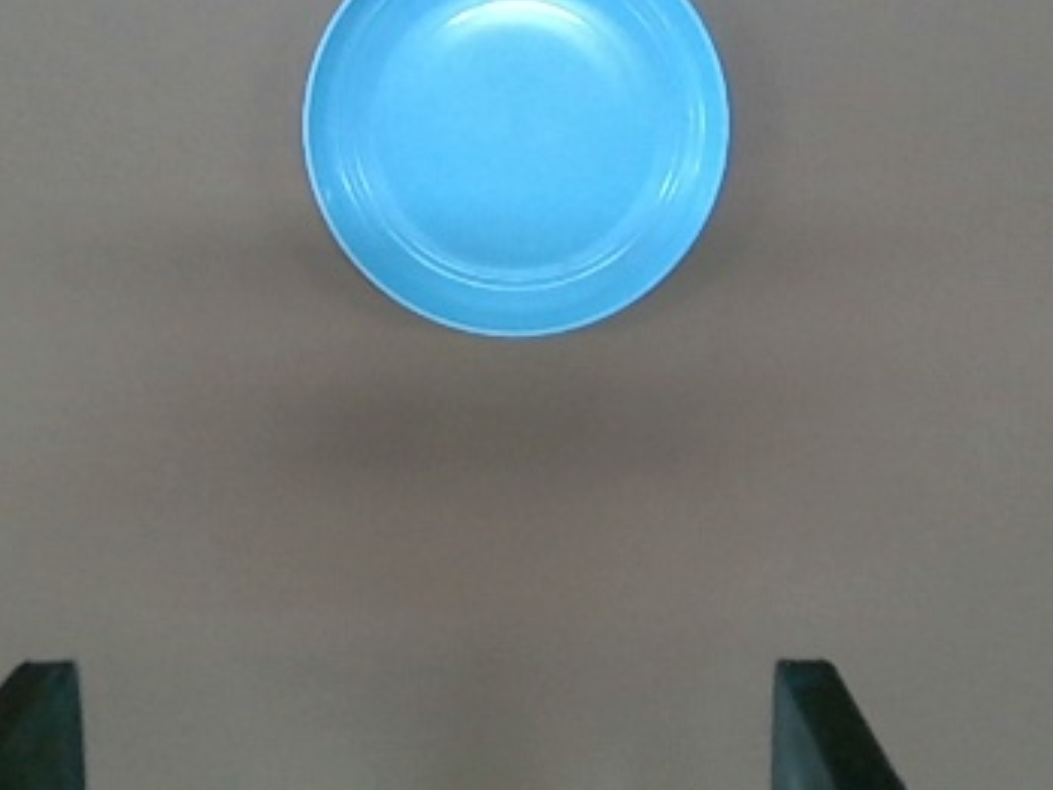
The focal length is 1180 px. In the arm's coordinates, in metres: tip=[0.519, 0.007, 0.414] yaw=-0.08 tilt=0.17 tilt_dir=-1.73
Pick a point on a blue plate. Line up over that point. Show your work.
Blue plate: at (512, 122)
Going straight down, the gripper lands at: (494, 153)
Gap right in the picture ≈ 0.009 m
Gap up in the picture ≈ 0.014 m
Picture right, in the arm's axes = (cos(yaw), sin(yaw)) = (cos(-0.08), sin(-0.08)) = (0.997, -0.080)
Picture up, in the arm's axes = (-sin(yaw), cos(yaw)) = (0.080, 0.997)
Move = gap right * picture right + gap up * picture up = 0.009 * (0.997, -0.080) + 0.014 * (0.080, 0.997) = (0.010, 0.013) m
Goal = tip + move = (0.519, 0.007) + (0.010, 0.013) = (0.529, 0.020) m
Distance to move = sqrt(0.010^2 + 0.013^2) = 0.016 m
Already lined up (within 0.02 m)? 0.016 < 0.02, so yes
